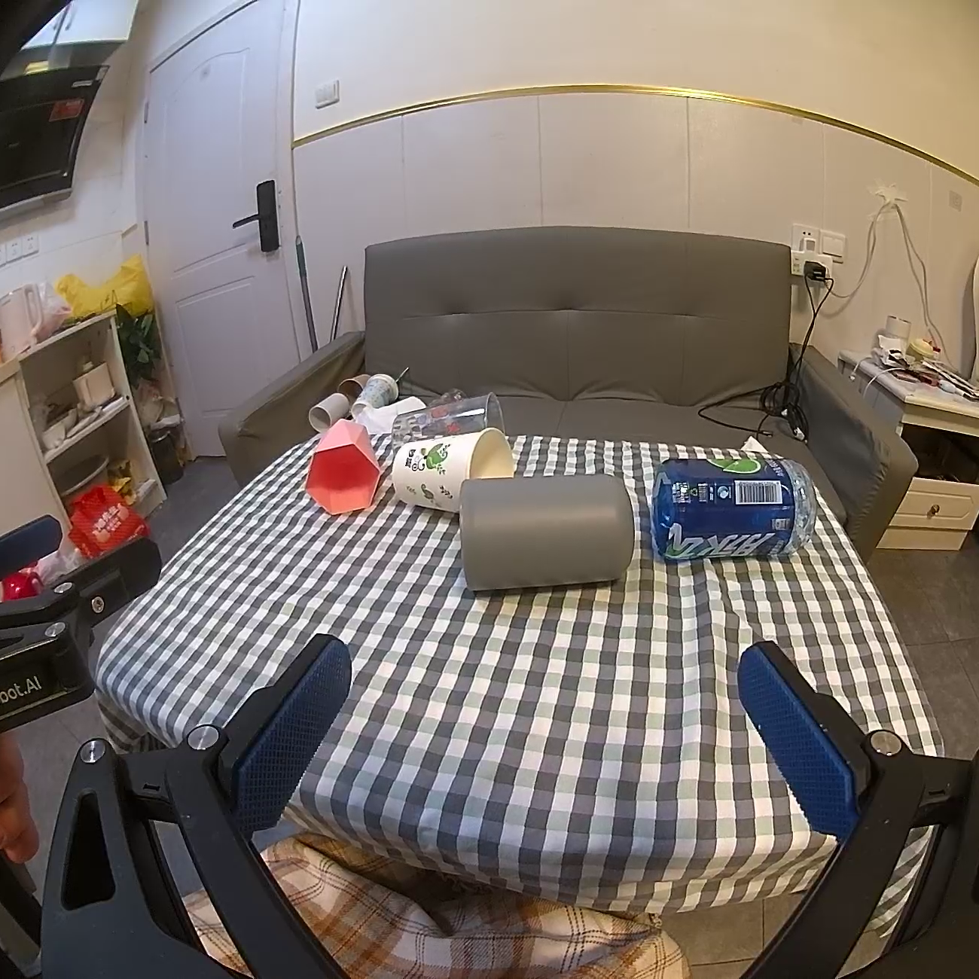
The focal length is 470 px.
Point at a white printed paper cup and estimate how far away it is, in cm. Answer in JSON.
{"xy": [432, 471], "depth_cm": 34.5}
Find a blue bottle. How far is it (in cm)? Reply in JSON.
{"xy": [750, 504], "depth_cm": 28.6}
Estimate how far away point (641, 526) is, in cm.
35.4
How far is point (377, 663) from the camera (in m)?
0.249
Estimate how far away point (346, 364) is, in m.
1.170
